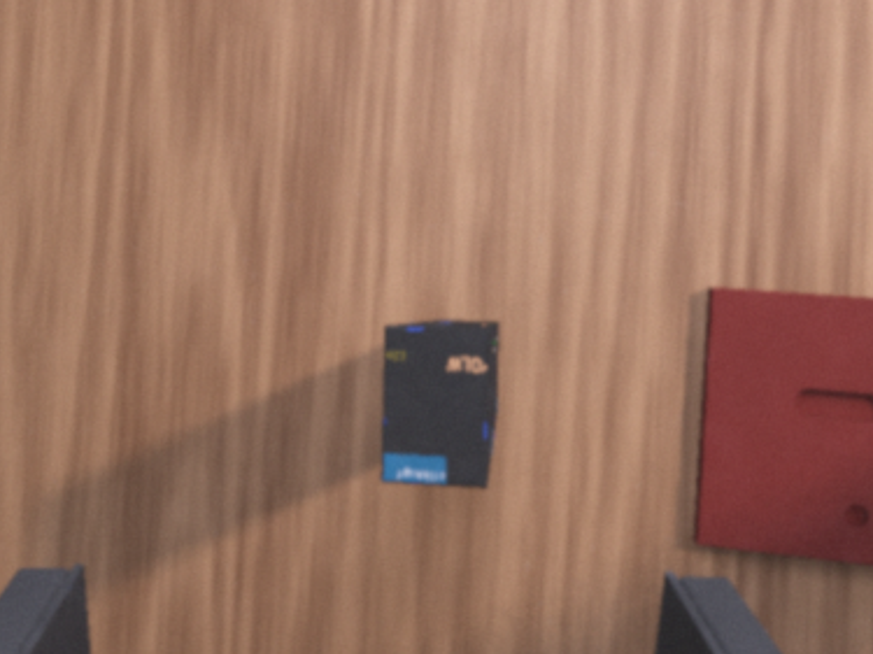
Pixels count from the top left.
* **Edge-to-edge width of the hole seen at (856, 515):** 10 millimetres
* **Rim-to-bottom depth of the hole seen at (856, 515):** 4 millimetres
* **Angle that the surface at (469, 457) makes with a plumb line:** 90 deg
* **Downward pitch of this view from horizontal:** 84 deg
